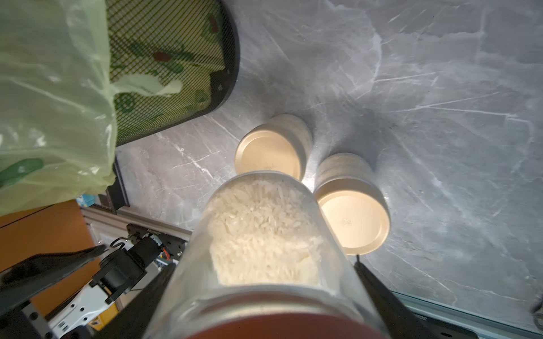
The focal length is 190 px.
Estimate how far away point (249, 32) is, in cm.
28.1
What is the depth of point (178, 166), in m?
0.420
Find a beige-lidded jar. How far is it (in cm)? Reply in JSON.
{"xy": [274, 147], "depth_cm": 20.8}
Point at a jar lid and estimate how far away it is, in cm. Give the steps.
Position in the image: (351, 200)
Endpoints: (340, 178), (373, 250)
Span in the image = √((373 - 340)² + (250 - 178)²) = 79 px
True span ≈ 8.3 cm
Depth = focal length × true span / span in the image = 190 × 8.3 / 79 = 20.0 cm
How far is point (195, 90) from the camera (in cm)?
25.7
